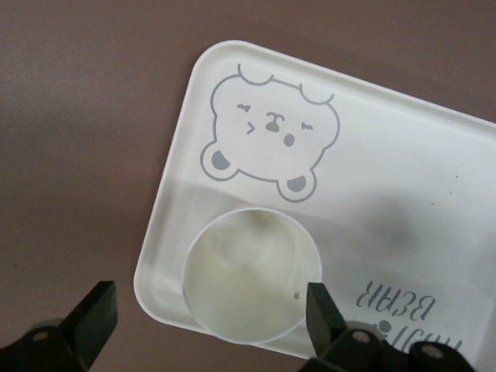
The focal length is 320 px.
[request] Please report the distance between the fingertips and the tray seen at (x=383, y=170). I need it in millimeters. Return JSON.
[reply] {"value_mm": 177}
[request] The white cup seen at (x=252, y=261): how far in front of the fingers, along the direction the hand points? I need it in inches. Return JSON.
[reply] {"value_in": 3.7}
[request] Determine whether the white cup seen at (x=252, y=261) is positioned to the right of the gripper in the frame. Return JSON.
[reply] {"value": true}
